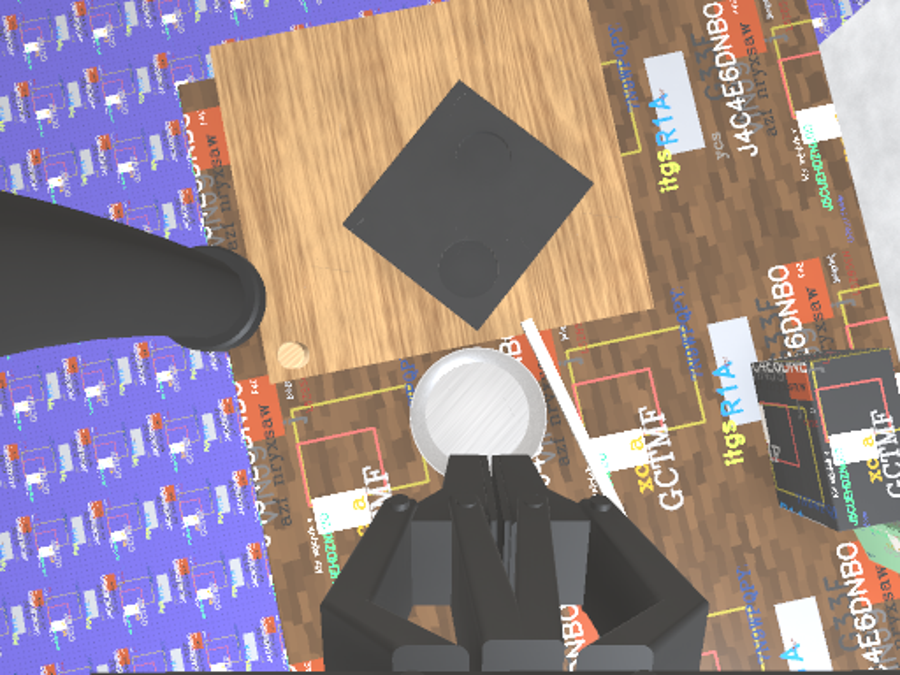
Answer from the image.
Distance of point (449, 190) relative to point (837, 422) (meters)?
0.349 meters
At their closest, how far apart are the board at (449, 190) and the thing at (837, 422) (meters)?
0.202 meters
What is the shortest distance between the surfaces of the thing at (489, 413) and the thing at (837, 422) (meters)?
0.185 meters
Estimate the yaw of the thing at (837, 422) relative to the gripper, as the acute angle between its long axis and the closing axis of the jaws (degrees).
80 degrees
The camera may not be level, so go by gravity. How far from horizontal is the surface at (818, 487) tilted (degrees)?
90 degrees
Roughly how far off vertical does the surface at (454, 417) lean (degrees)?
90 degrees
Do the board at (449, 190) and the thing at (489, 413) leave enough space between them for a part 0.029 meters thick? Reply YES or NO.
NO
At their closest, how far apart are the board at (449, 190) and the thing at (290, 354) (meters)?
0.102 meters
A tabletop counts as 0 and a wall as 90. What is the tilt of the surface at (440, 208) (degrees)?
0 degrees
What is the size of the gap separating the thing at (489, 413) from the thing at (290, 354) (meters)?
0.096 meters
